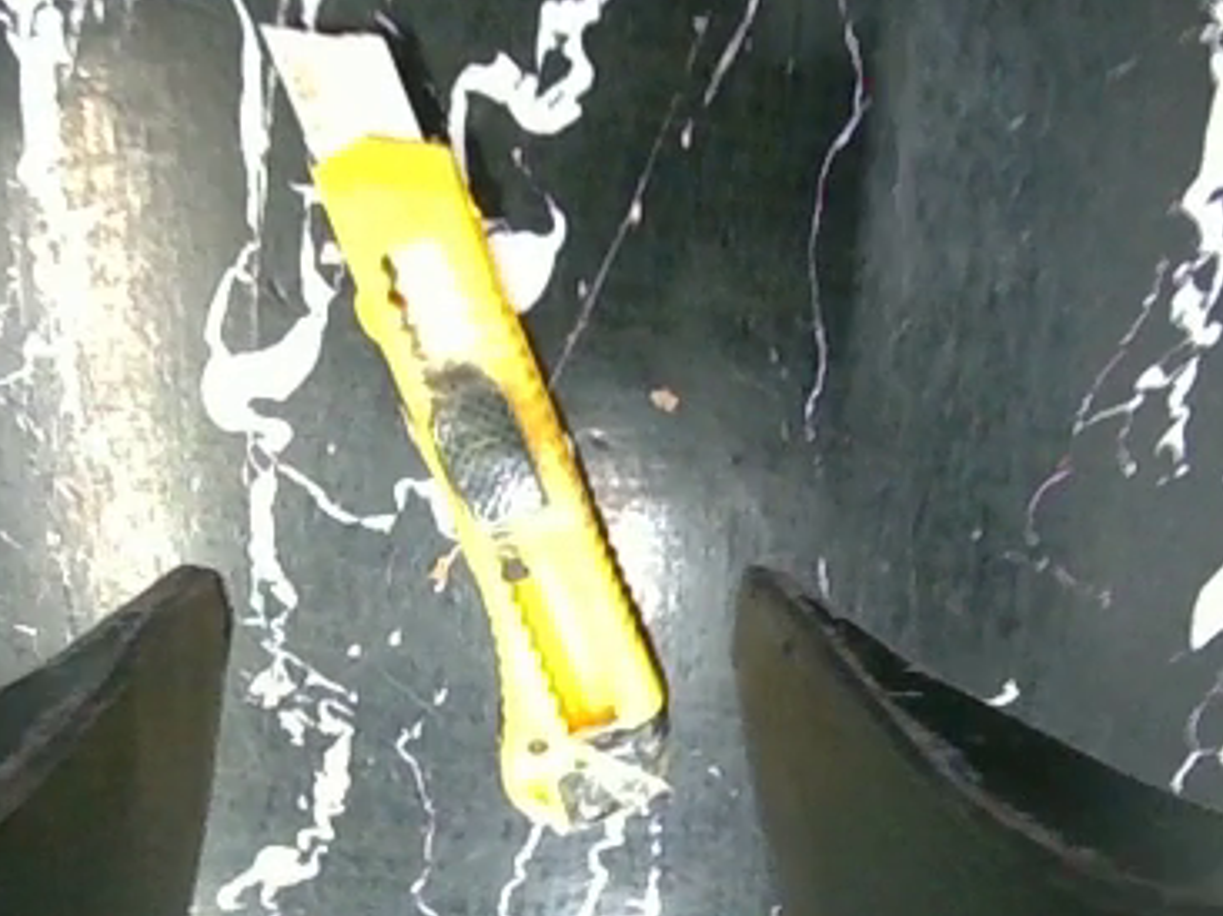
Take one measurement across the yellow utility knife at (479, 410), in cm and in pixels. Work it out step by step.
Physical span ≈ 14.6 cm
Endpoints: (359, 34), (609, 814)
Span in the image = √((609 − 359)² + (814 − 34)²) = 819 px
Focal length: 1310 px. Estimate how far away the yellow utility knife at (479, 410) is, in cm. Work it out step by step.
Distance from the camera = focal length × physical span ÷ span in the image = 1310 × 14.6 ÷ 819 = 23.4 cm
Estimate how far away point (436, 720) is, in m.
0.247
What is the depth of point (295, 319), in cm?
22.4
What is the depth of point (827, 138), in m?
0.209
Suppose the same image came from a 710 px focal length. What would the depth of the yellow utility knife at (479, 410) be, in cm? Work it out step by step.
Distance from the camera = focal length × physical span ÷ span in the image = 710 × 14.6 ÷ 819 = 12.7 cm
